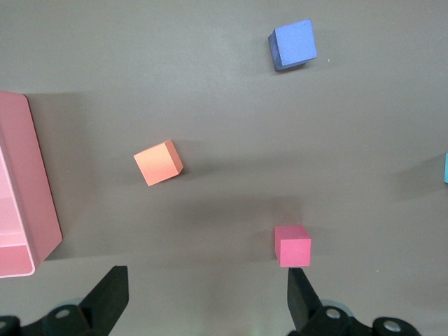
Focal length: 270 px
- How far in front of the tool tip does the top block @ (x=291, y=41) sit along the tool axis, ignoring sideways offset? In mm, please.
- 285 mm
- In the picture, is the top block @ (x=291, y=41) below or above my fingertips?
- Above
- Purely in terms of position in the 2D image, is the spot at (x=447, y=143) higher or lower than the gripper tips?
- Higher
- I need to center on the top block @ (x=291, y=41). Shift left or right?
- Right
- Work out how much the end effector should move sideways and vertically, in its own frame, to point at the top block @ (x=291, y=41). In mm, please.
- 113 mm right, then 243 mm up
